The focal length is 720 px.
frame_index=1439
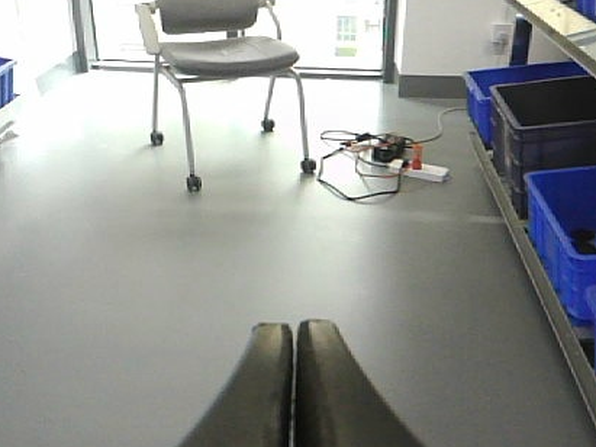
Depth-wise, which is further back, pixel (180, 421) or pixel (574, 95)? Pixel (574, 95)
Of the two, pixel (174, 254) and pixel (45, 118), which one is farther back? Pixel (45, 118)
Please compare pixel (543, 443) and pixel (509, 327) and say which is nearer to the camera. Pixel (543, 443)
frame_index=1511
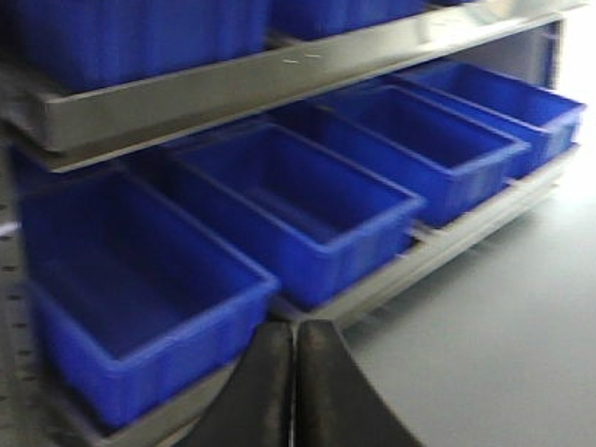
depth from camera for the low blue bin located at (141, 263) 1.57 m
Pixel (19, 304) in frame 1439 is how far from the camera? 1.89 m
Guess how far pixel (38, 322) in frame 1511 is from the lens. 1.20 m
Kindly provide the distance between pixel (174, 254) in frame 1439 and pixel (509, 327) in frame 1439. 0.96 m
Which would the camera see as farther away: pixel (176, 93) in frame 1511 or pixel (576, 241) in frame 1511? Pixel (576, 241) in frame 1511
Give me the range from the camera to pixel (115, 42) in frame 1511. 0.93 m
